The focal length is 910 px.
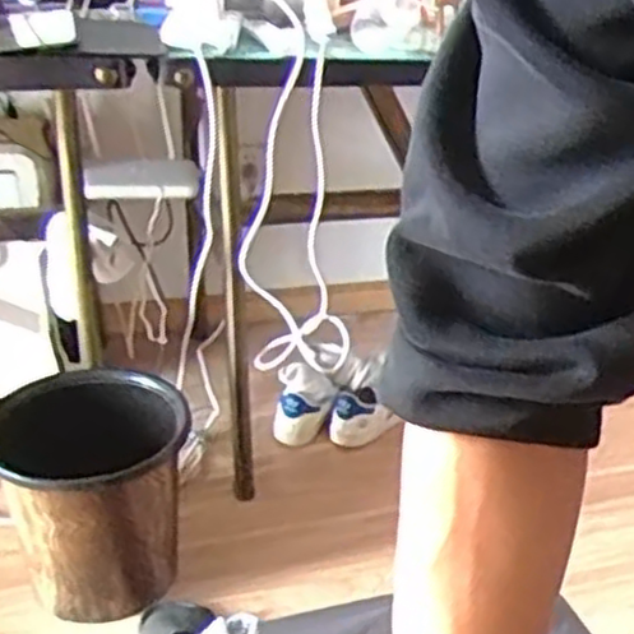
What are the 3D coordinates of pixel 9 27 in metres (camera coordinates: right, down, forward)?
(-0.379, -0.360, 1.199)

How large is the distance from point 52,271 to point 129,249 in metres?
0.122

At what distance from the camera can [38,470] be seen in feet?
4.083

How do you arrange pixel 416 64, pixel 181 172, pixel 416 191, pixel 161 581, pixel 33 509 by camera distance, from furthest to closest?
pixel 181 172, pixel 416 64, pixel 161 581, pixel 33 509, pixel 416 191

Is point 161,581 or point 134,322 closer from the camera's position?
point 161,581

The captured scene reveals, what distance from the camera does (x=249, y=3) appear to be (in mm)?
1295

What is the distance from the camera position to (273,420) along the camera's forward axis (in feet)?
5.517

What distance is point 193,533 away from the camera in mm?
1473

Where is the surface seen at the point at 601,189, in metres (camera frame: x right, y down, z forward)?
(0.100, -0.045, 0.311)

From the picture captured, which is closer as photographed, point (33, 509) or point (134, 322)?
point (33, 509)

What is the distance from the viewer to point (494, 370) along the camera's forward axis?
1.177 ft

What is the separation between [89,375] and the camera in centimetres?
140.0

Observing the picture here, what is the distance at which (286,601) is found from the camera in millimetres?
1346

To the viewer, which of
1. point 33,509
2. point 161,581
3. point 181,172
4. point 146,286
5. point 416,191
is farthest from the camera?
point 146,286

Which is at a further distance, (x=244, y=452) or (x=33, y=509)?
(x=244, y=452)

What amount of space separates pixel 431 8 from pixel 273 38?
25.6 centimetres

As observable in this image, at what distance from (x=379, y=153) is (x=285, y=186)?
35.9cm

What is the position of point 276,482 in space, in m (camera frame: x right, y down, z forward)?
(-0.068, 0.286, 1.580)

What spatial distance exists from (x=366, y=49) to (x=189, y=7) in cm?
23.9

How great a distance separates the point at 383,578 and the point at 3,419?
0.579m

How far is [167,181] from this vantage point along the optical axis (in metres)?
1.537

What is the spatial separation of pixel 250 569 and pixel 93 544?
0.257 meters

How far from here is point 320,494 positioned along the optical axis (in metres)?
1.545
